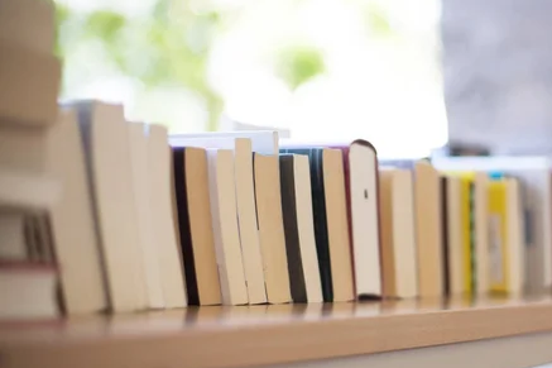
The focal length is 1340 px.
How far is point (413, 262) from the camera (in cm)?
193.8
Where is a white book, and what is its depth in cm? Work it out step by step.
Pixel: (114, 202)
Opposite edges: (99, 101), (129, 309)
Size in the image = sqrt((129 - 99)^2 + (309 - 101)^2) = 210 px
Actual size: about 22.1 cm
Distance = focal length * actual size / size in the image = 1340 * 22.1 / 210 = 141.0 cm
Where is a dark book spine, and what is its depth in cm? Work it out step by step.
Pixel: (185, 225)
Opposite edges: (176, 148), (193, 305)
Size in the image = sqrt((193 - 176)^2 + (305 - 148)^2) = 158 px
Actual size: about 18.0 cm
Distance = focal length * actual size / size in the image = 1340 * 18.0 / 158 = 152.7 cm
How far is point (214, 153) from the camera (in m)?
1.56
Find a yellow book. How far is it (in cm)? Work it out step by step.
Pixel: (498, 235)
Opposite edges: (497, 181), (499, 292)
Size in the image = sqrt((499 - 497)^2 + (292 - 181)^2) = 111 px
Actual size: about 18.7 cm
Distance = focal length * actual size / size in the image = 1340 * 18.7 / 111 = 225.7 cm
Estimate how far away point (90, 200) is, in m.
1.40
